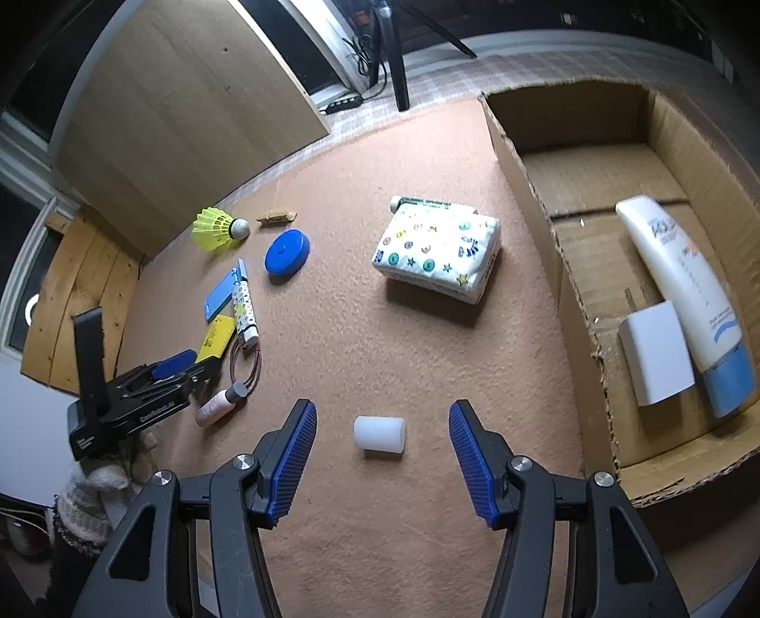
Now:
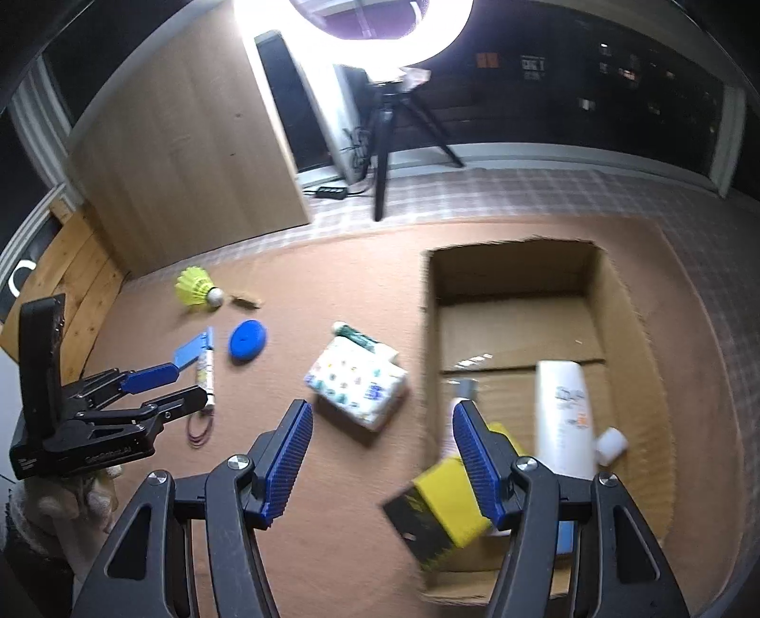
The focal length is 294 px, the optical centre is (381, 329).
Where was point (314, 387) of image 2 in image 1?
[387, 265]
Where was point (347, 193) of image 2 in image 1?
[362, 99]
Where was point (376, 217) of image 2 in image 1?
[402, 108]
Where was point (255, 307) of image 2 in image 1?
[288, 220]
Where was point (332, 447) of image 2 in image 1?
[423, 338]
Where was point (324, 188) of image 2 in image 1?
[335, 103]
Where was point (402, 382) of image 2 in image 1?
[497, 234]
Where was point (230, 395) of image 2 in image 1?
[276, 319]
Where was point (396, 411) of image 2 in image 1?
[497, 274]
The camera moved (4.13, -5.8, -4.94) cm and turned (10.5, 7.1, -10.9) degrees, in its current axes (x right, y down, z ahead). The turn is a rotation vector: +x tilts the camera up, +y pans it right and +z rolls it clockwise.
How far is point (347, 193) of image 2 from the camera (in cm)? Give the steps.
Match in image 1: (362, 99)
Lens distortion: too large to triangulate
Depth by eye ≈ 45.3 cm
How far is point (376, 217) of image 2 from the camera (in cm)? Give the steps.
Match in image 1: (402, 108)
Lens distortion: too large to triangulate
Depth by eye ≈ 39.2 cm
